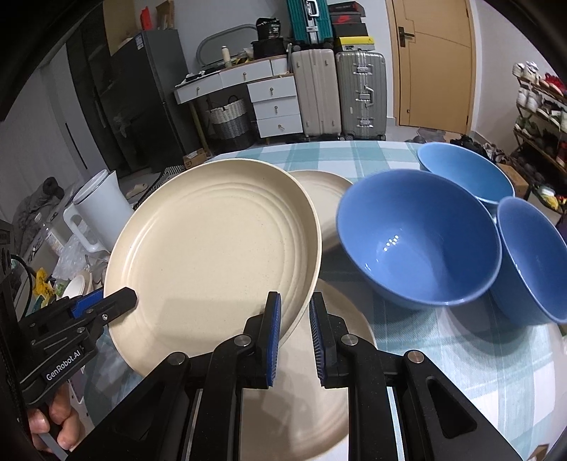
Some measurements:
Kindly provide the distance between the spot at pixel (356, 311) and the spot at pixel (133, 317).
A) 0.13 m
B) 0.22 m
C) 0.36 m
B) 0.22 m
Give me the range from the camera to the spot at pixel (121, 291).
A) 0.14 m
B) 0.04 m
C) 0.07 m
A) 0.14 m
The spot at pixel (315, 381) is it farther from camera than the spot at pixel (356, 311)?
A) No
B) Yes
A) No
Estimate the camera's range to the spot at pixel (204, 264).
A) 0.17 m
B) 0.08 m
A) 0.17 m
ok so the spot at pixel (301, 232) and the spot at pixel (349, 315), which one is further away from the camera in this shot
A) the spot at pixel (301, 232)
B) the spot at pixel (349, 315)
B) the spot at pixel (349, 315)
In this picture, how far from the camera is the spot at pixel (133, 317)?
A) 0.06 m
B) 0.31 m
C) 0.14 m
C) 0.14 m
